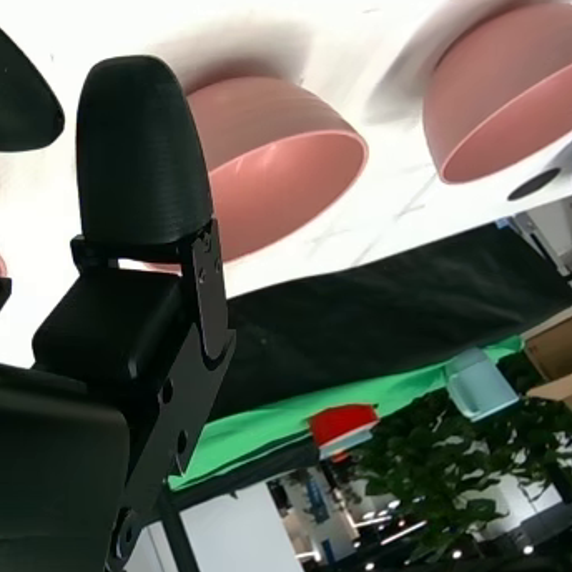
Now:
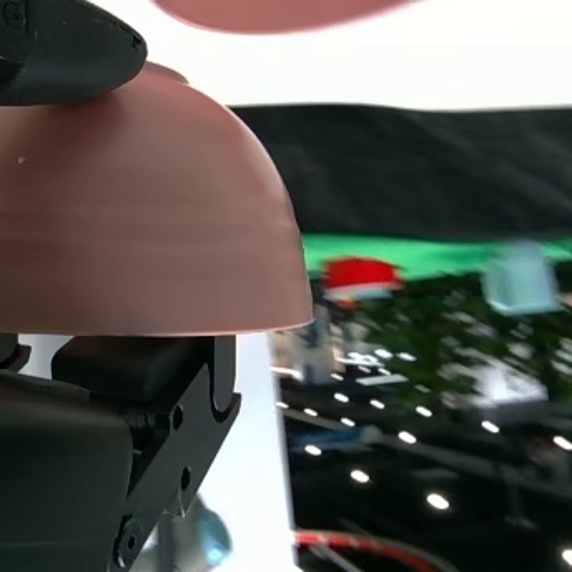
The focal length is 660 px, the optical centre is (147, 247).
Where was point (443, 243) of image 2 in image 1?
[402, 372]
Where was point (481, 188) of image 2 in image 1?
[414, 316]
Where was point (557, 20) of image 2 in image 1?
[412, 180]
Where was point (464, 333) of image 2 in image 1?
[463, 456]
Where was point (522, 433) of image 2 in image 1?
[564, 546]
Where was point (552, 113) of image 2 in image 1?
[445, 241]
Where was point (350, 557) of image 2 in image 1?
out of view
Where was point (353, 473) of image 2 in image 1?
out of view
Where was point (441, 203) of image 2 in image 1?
[386, 338]
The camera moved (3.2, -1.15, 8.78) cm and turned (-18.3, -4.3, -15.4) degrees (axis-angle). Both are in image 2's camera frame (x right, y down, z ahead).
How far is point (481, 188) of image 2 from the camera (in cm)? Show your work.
Match in image 1: (414, 316)
Lens distortion: small
With the camera's turn undone = (414, 316) rotated by (18.3, 4.3, 15.4) degrees = (473, 183)
Disparity in x = 473 − 481 = -8 px, too small to triangulate
Depth ≈ 74.3 cm
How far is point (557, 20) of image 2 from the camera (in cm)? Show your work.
Match in image 1: (412, 180)
Lens distortion: too large to triangulate
Depth ≈ 44.2 cm
